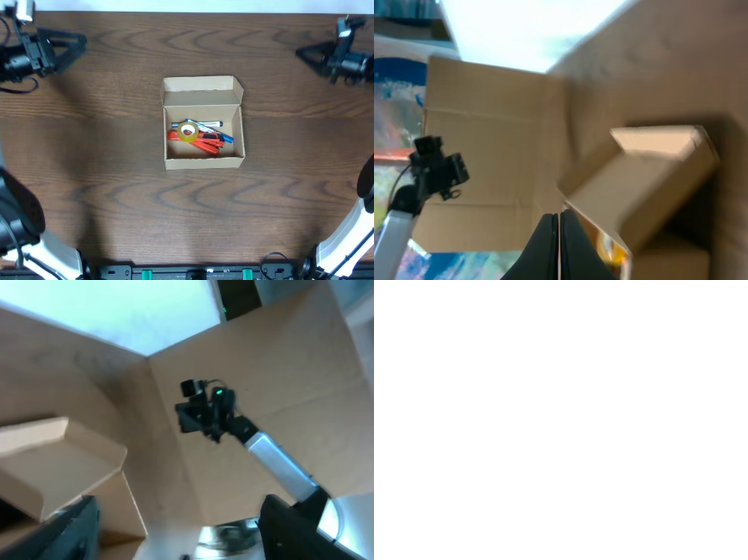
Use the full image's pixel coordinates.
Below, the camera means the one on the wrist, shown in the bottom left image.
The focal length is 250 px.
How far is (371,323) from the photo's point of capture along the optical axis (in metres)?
2.356

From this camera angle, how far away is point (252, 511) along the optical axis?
1.122m

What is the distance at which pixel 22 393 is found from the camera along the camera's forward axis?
43.0 centimetres

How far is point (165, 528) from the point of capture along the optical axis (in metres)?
0.771

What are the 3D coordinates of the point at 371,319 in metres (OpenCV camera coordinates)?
(1.674, -0.915, 2.349)

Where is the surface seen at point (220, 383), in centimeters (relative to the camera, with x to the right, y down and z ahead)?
(13.9, -15.7, 108.4)

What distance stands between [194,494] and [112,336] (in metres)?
0.749

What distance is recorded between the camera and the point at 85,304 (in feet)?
1.848

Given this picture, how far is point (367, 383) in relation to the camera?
959mm

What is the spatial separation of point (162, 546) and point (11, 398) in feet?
1.829

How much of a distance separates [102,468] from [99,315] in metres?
0.425

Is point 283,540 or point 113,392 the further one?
point 113,392

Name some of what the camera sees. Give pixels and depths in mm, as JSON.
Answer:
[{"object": "container", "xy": [41, 467], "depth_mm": 360}]

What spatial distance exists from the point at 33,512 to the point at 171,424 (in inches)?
35.65

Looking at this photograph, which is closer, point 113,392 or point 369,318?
point 113,392

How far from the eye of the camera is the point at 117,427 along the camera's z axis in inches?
27.66

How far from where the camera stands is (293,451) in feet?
3.446

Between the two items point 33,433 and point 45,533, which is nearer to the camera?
point 45,533
